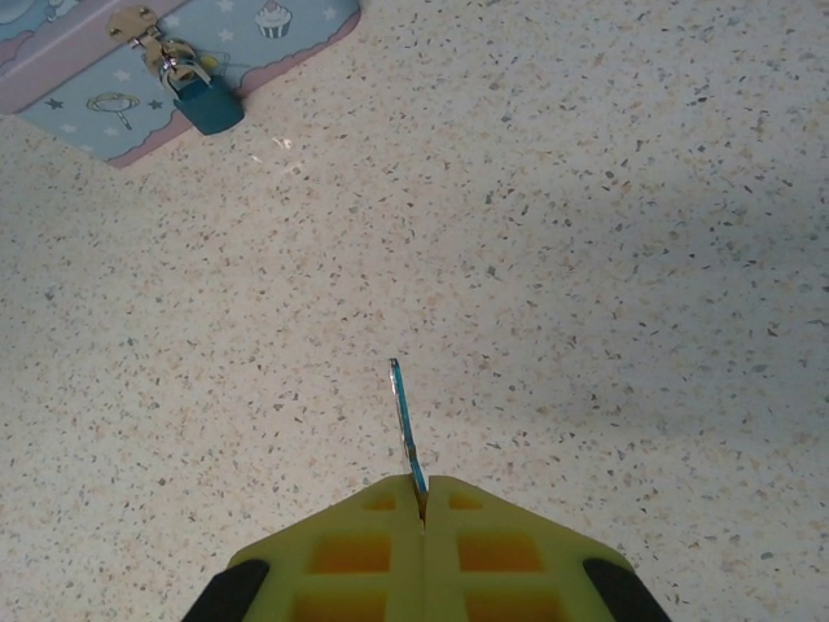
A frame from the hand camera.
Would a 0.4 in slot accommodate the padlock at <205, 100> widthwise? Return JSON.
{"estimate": false}

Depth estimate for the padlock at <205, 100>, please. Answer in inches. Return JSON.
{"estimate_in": 9.8}

